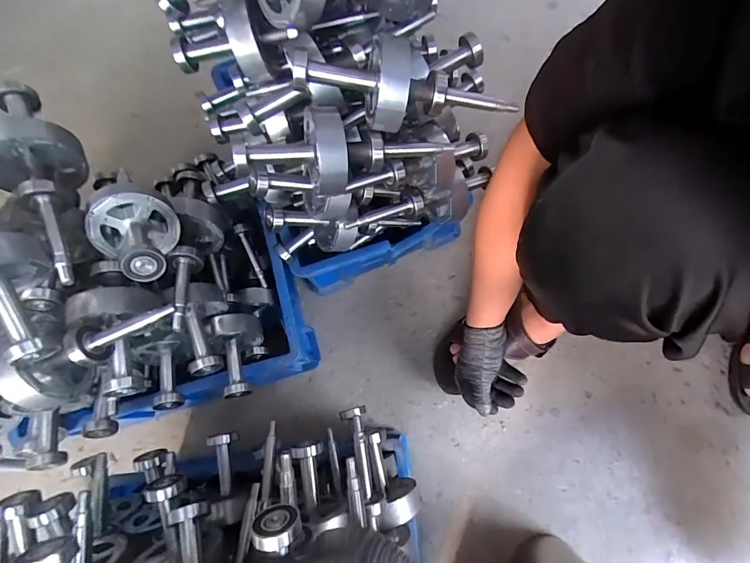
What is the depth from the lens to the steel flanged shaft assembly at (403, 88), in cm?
37.8
